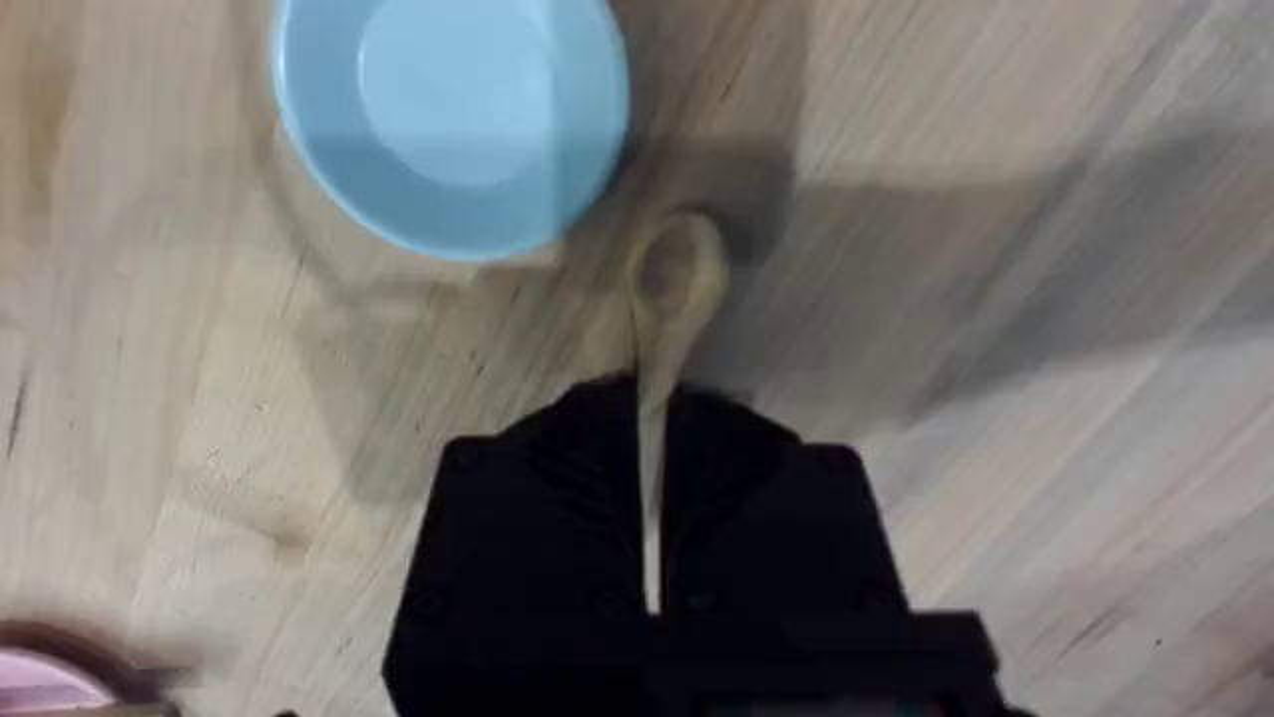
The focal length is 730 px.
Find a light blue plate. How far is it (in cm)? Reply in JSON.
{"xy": [452, 110], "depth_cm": 17.2}
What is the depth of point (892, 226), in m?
0.19
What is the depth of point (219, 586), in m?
0.24
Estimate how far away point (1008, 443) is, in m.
0.21
